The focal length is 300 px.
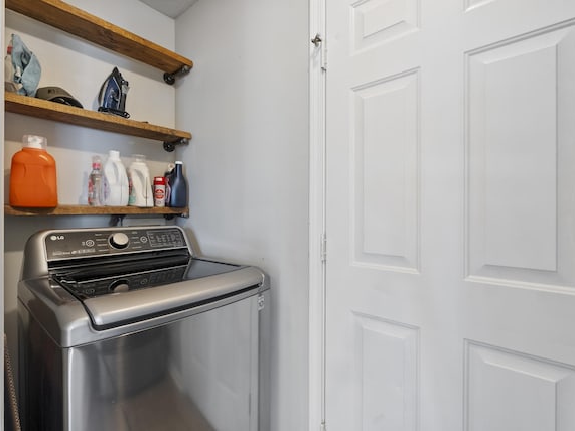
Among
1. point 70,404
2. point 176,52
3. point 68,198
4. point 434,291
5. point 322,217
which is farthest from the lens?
point 176,52

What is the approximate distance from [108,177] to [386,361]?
57.5 inches

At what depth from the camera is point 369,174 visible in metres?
1.10

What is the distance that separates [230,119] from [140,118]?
58 cm

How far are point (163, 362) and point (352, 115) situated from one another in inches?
41.4

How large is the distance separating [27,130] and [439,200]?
171cm

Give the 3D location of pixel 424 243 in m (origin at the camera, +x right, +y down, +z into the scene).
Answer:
(0.43, 0.09, 0.97)

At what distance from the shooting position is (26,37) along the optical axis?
4.37 ft

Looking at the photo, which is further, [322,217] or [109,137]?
[109,137]

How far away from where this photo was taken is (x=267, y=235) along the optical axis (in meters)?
1.40

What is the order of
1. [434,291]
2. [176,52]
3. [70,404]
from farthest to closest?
[176,52] → [434,291] → [70,404]

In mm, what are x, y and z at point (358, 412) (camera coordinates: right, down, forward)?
(261, 720, 1117)

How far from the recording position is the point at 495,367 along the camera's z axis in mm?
859

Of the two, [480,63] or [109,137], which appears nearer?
[480,63]

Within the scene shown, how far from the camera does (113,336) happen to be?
0.80 m

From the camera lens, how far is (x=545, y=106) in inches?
31.1

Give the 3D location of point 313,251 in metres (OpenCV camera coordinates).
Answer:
(0.11, 0.14, 1.23)

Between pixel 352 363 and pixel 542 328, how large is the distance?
1.95 ft

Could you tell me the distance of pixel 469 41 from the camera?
2.93 ft

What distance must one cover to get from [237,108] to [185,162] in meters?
0.52

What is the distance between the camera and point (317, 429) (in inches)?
47.8

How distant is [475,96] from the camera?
2.91ft

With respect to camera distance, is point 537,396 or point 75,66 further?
point 75,66
